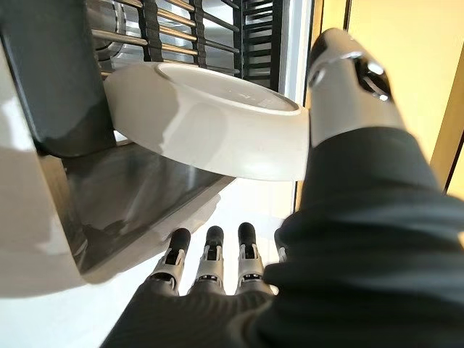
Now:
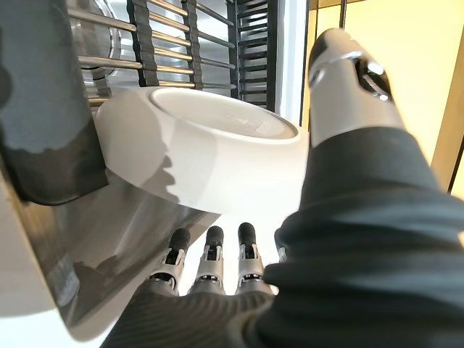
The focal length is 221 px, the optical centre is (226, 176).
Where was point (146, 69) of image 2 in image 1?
[152, 46]
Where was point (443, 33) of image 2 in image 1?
[448, 21]
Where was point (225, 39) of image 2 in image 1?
[230, 22]
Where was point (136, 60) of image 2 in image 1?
[142, 37]
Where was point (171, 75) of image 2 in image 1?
[175, 55]
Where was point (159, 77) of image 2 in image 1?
[163, 56]
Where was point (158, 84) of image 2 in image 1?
[163, 61]
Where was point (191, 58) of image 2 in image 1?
[196, 39]
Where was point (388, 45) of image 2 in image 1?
[394, 32]
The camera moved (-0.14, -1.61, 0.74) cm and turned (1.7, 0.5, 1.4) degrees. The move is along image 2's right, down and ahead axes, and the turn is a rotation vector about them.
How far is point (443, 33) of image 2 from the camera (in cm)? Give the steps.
Match in image 1: (448, 21)
Lens distortion: small
Without the rotation = (448, 21) rotated by (-1.7, -0.5, -1.4) degrees = (436, 27)
Disparity in x = 436 - 443 = -7 px, too small to triangulate
Depth by eye ≈ 33.3 cm
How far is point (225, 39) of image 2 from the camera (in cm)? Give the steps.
Match in image 1: (230, 22)
Lens distortion: small
Without the rotation = (230, 22) rotated by (-1.7, -0.5, -1.4) degrees = (224, 32)
Disparity in y = 32 - 39 = -7 px, too small to triangulate
Depth by eye ≈ 36.1 cm
